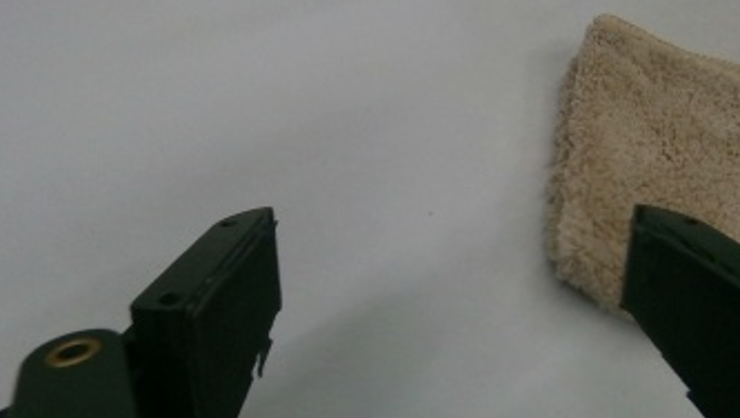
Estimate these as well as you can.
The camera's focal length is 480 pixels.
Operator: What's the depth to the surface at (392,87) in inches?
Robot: Maybe 7.6 inches.
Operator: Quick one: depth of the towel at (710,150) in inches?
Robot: The towel at (710,150) sits about 6.5 inches away.
